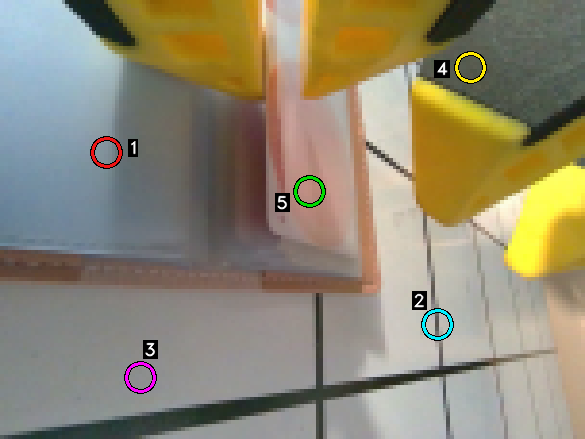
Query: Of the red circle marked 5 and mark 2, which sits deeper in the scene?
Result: Mark 2
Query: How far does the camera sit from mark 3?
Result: 3 in
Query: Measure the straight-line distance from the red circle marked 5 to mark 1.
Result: 2 in
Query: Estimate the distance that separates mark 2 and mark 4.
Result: 5 in
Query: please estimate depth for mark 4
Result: 3 in
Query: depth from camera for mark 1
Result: 3 in
